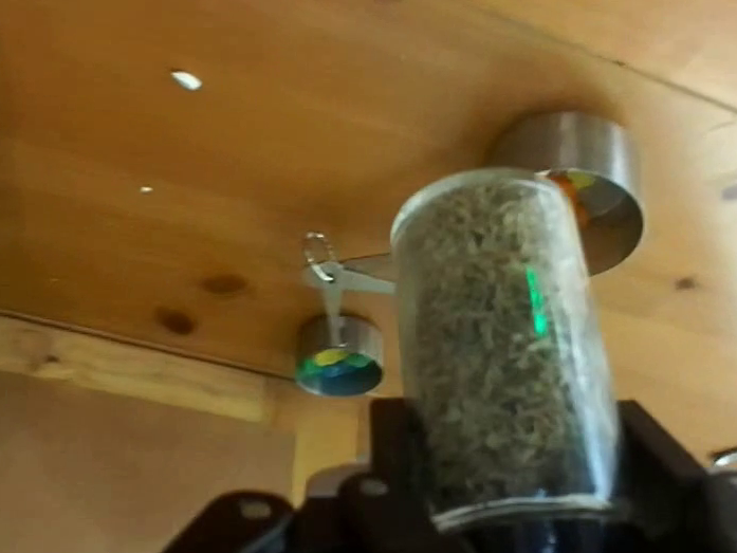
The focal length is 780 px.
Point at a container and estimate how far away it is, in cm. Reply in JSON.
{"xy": [508, 391], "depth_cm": 14.2}
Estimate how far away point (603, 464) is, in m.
0.140
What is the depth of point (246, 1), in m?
0.346
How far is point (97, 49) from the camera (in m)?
0.366
